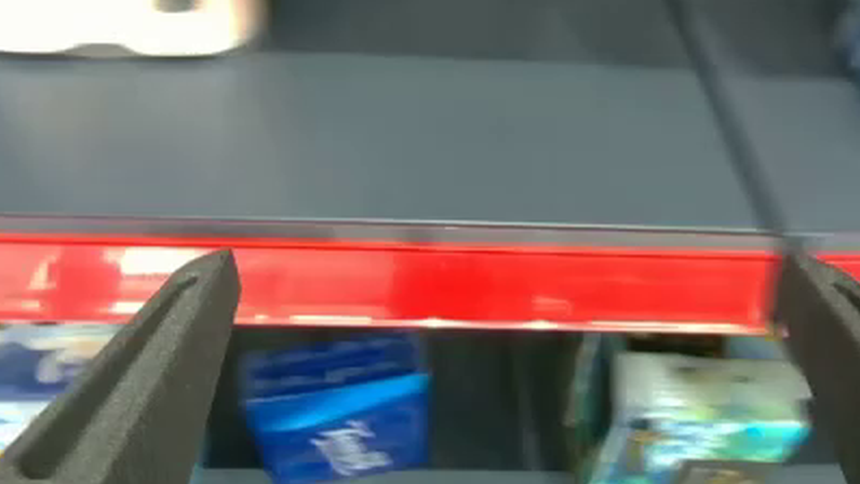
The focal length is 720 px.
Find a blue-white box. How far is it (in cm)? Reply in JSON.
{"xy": [336, 396], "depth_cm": 57.8}
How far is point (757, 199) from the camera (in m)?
0.34
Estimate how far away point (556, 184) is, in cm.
33.9
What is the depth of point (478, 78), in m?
0.39
